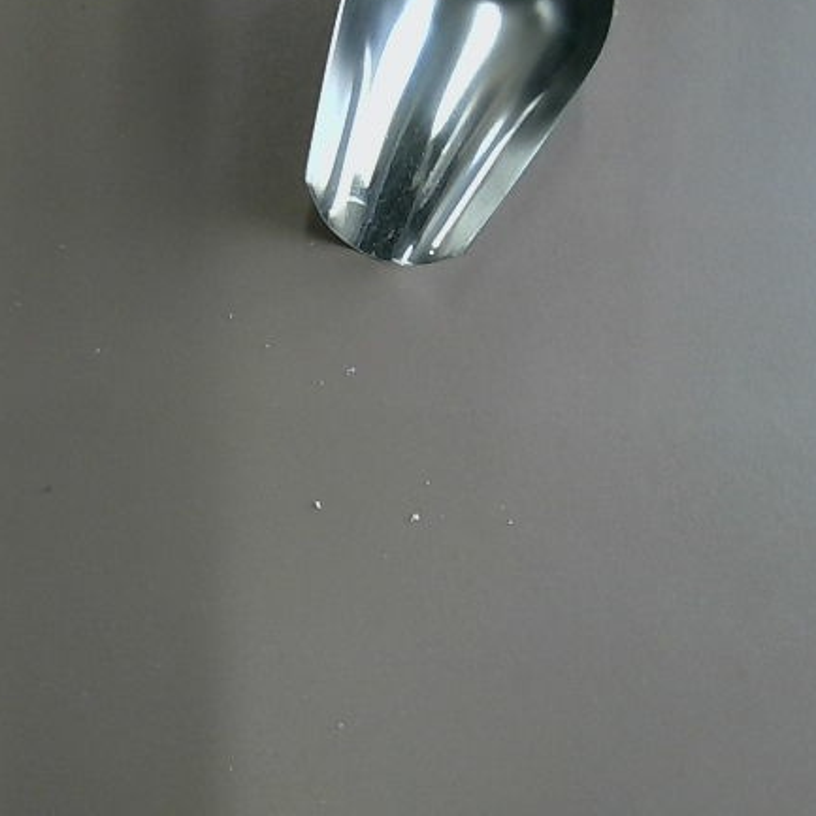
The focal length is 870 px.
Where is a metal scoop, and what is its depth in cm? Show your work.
Position in the image: (475, 14)
Endpoints: (330, 49), (565, 103)
Size in the image = sqrt((565 - 330)**2 + (103 - 49)**2) = 241 px
Actual size ~ 9.5 cm
Distance from the camera = focal length * actual size / size in the image = 870 * 9.5 / 241 = 34.3 cm
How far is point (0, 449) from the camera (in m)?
0.35
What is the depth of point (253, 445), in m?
0.36
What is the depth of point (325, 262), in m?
0.36
